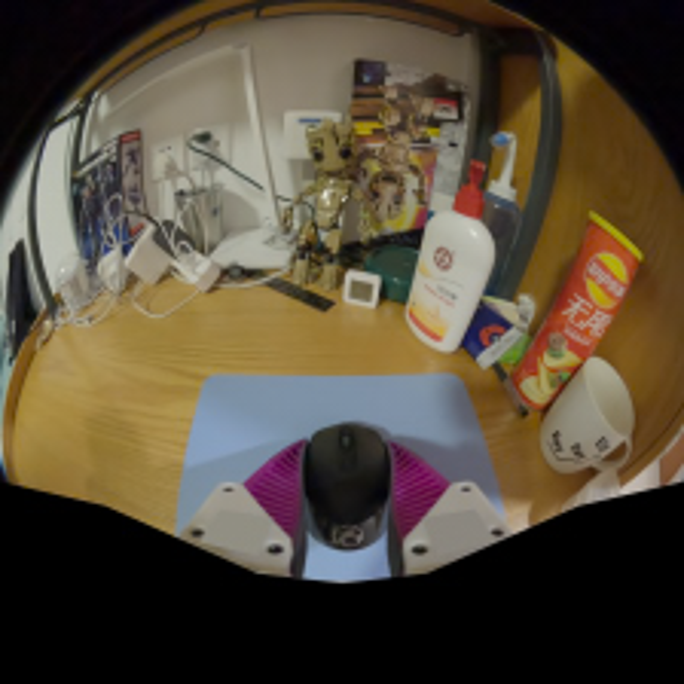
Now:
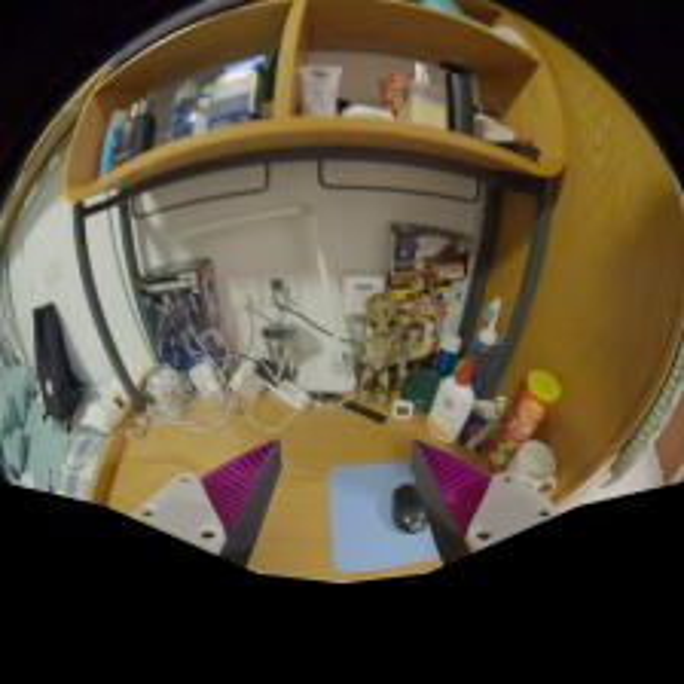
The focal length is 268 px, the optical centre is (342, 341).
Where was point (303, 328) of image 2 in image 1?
[233, 191]
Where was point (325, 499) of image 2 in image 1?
[187, 432]
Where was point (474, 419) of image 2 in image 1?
[489, 318]
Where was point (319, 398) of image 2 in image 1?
[233, 275]
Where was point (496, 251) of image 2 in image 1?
[500, 110]
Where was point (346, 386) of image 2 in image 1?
[278, 260]
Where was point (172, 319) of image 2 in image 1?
[91, 200]
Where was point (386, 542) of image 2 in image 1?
hidden
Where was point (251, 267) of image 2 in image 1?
[179, 126]
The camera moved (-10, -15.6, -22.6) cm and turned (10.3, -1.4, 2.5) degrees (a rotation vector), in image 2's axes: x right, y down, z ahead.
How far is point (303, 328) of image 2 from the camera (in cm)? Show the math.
Match in image 1: (233, 191)
Lens distortion: too large to triangulate
Depth ≈ 68.8 cm
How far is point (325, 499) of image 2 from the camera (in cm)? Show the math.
Match in image 1: (187, 432)
Lens distortion: too large to triangulate
Depth ≈ 41.3 cm
